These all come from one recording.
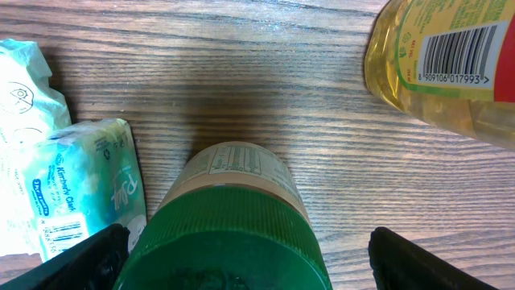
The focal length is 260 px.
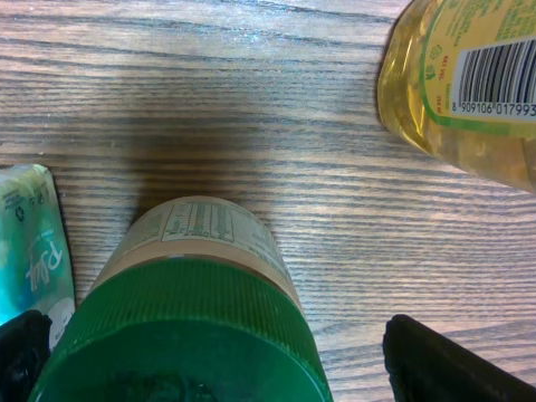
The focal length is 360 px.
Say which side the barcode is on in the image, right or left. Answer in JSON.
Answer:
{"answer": "right"}
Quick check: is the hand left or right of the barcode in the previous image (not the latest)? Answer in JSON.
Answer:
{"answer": "left"}
